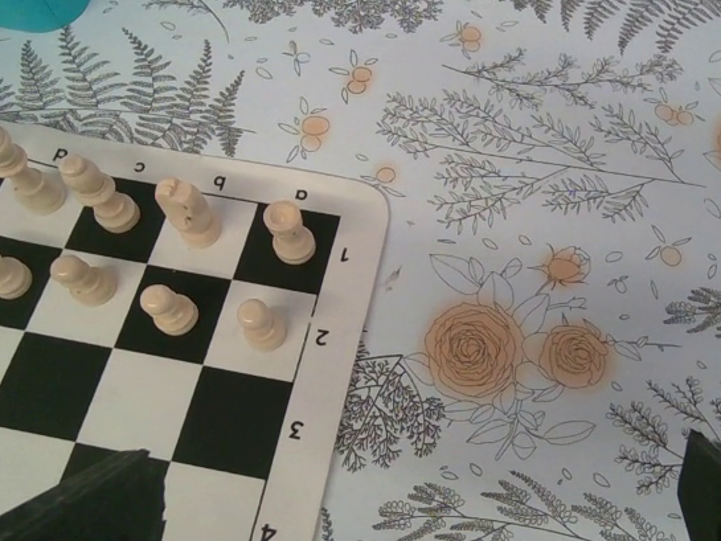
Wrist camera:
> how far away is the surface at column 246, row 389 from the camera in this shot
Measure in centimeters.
~22.6 cm
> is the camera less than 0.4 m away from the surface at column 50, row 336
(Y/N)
Y
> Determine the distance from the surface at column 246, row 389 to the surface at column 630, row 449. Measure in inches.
~5.9 in
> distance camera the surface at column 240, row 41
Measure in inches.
~11.6 in
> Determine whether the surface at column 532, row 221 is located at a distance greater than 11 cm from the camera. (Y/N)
Y
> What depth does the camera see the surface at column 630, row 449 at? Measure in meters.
~0.207 m
